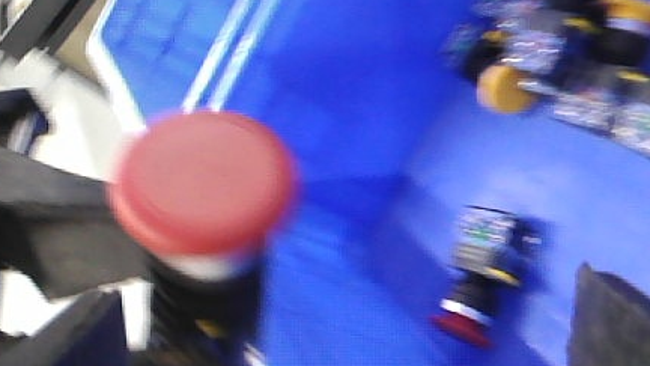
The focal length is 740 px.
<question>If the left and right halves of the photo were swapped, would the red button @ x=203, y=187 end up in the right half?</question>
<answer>yes</answer>
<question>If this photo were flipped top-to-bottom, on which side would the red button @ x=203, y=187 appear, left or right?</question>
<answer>left</answer>
